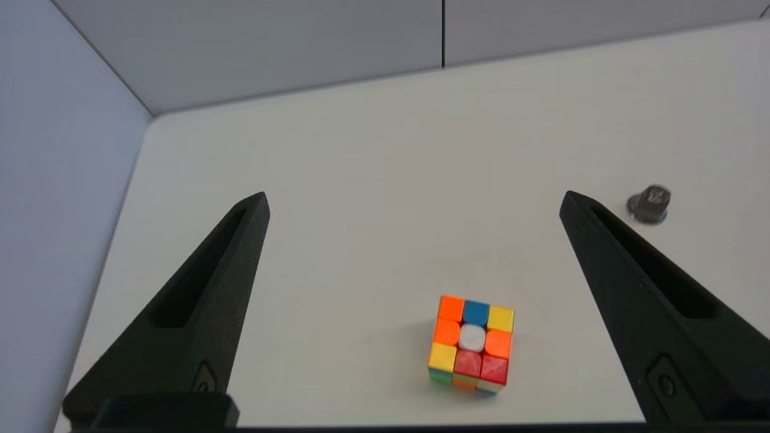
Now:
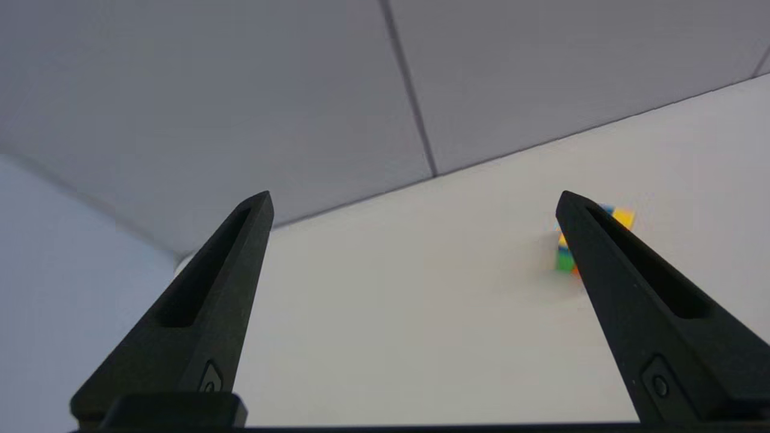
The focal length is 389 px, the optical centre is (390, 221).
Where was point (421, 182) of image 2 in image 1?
[429, 70]
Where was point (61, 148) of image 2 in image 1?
out of view
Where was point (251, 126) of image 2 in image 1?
out of view
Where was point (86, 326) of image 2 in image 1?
[41, 139]
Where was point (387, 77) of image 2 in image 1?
out of view
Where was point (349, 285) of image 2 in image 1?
[342, 156]
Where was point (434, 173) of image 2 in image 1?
[443, 62]
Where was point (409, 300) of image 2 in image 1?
[405, 174]
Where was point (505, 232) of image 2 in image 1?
[511, 123]
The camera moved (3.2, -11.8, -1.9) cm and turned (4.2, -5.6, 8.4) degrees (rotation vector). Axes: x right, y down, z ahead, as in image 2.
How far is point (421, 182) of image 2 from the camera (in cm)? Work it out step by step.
Match in image 1: (429, 70)
Lens distortion: small
Without the rotation = (429, 70) rotated by (-4.2, 5.6, -8.4) degrees = (446, 94)
Parallax in y = 94 - 182 = -88 px
Pixels from centre = 94 - 221 = -127 px
Depth = (focal length * move down - pixels from centre * move ahead) / parallax = (389 * (-11.8) - (-127) * (-1.9)) / (-88) = (-4590.2 - 241.3) / (-88) = -4831.5 / (-88) = 54.9 cm
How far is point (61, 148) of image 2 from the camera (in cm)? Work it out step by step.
Match in image 1: out of view, so can't triangulate
Estimated depth: about 40.4 cm
